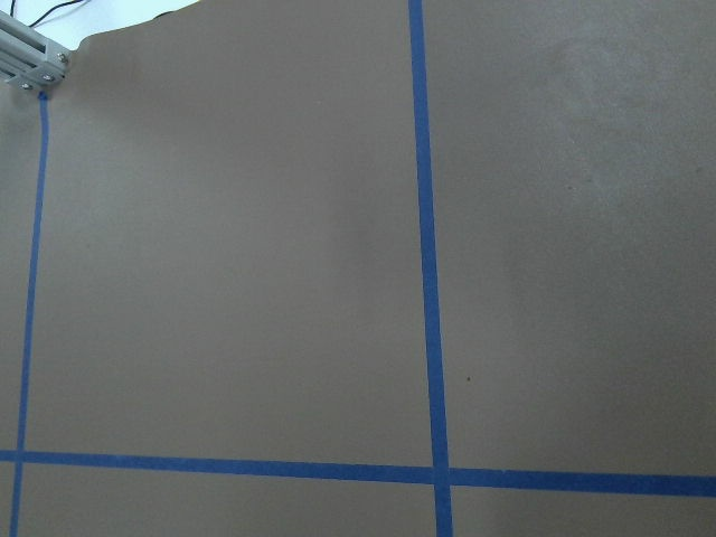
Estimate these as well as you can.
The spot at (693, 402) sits 26.6 cm from the camera.
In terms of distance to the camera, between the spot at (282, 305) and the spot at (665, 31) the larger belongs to the spot at (282, 305).
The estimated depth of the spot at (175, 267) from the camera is 42.8 cm.
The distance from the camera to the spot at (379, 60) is 37.9 cm.
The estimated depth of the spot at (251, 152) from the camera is 41.5 cm.
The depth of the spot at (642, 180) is 29.3 cm.
